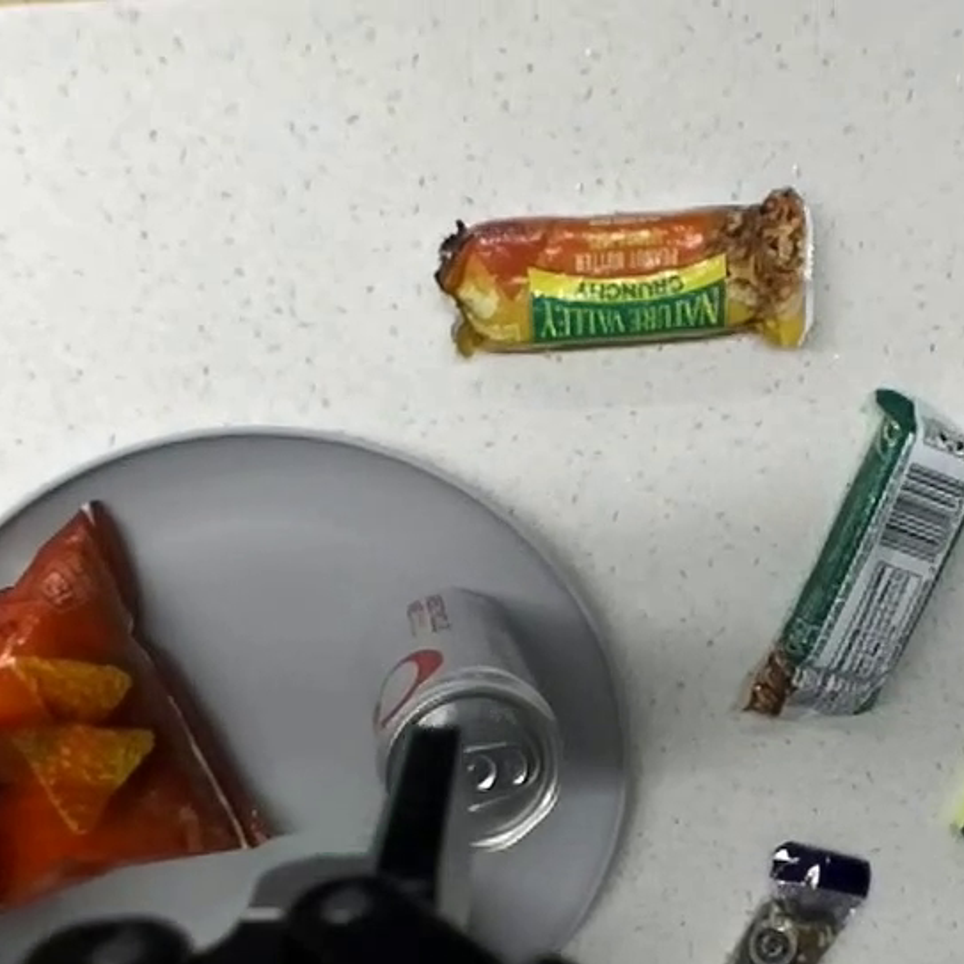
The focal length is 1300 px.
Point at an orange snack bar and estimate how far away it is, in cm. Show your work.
Location: (622, 281)
Endpoints: (435, 276), (810, 268)
Size in pixels = √((810 − 435)² + (276 − 268)²) = 375 px
Physical size ≈ 12.8 cm
Depth = focal length × physical size ÷ size in pixels = 1300 × 12.8 ÷ 375 = 44.4 cm
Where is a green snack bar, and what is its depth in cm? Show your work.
Location: (881, 565)
Endpoints: (813, 712), (939, 417)
Size in pixels = √((939 − 813)² + (712 − 417)²) = 321 px
Physical size ≈ 12.2 cm
Depth = focal length × physical size ÷ size in pixels = 1300 × 12.2 ÷ 321 = 49.4 cm
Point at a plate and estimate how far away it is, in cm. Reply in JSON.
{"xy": [279, 517], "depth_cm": 46.1}
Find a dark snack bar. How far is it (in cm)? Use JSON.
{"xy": [769, 957], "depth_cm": 55.0}
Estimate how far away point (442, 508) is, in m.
0.469
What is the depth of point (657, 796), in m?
0.525
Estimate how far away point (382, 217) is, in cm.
43.7
